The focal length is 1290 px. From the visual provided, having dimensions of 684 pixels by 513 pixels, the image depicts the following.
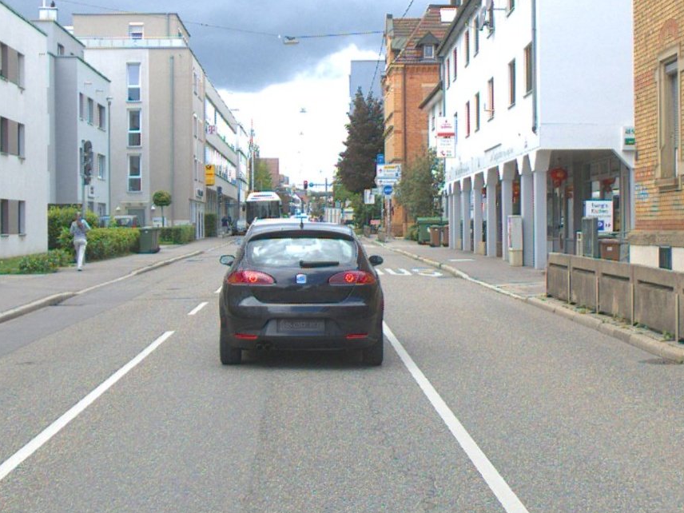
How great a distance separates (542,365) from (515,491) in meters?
6.59

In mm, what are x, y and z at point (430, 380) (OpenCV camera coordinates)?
(843, 1131, 12354)

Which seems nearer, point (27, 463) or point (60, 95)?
point (27, 463)

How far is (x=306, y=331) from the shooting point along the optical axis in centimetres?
1254

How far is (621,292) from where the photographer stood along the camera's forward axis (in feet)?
60.8

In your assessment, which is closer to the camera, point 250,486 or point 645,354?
point 250,486

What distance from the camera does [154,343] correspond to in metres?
16.2

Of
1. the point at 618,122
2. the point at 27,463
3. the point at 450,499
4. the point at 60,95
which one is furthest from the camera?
the point at 60,95

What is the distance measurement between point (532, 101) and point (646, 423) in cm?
2653

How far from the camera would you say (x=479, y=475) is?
25.4 ft

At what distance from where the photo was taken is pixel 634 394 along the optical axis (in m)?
11.5

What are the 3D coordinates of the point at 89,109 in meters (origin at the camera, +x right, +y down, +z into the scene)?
(-13.99, -7.75, 71.25)

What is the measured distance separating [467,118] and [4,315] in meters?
34.7

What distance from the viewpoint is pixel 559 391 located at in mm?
11660

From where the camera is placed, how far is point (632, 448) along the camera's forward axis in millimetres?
8843

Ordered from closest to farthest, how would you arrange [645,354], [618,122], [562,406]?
1. [562,406]
2. [645,354]
3. [618,122]

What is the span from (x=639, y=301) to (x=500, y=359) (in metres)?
3.90

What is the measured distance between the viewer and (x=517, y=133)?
38.7 m

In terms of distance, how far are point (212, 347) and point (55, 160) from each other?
5226cm

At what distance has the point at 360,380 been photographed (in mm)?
12176

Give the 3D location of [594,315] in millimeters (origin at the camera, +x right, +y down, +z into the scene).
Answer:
(3823, 847, 19581)

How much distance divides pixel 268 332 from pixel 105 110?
6520 centimetres

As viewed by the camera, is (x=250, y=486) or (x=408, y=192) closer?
(x=250, y=486)
